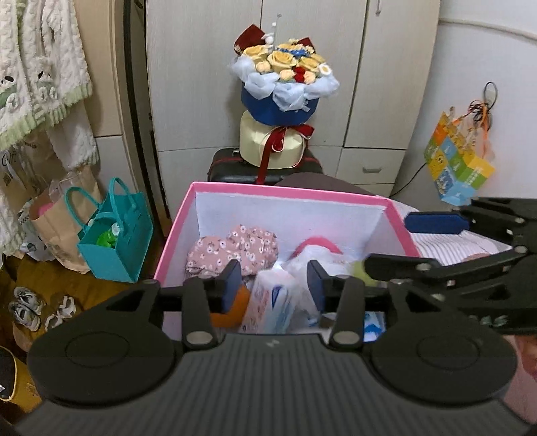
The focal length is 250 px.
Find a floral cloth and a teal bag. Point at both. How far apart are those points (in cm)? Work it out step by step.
Floral cloth: at (254, 247), depth ≈ 22.2 cm
Teal bag: at (120, 264), depth ≈ 66.9 cm
Offset in the image plane ≈ 48.0 cm
Depth offset = 66.9 − 22.2 = 44.7 cm
Distance = √(offset in the image plane² + depth offset²) = √(48.0² + 44.7²) = 65.6 cm
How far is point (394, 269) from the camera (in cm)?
13.5
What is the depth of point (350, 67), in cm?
74.2
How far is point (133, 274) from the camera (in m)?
0.744
